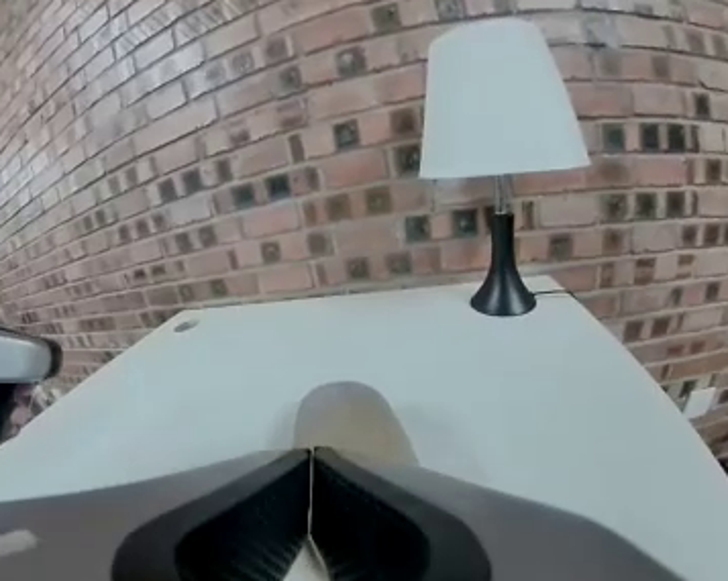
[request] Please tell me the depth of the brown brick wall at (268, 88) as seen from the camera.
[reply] 485 millimeters
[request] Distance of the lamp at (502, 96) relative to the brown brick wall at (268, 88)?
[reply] 405 millimeters
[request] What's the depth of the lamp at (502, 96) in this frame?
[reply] 294 millimeters
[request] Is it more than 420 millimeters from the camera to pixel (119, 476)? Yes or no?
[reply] no
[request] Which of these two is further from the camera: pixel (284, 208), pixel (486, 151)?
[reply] pixel (284, 208)
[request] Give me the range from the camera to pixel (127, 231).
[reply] 631 millimeters
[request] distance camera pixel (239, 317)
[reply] 580 millimeters
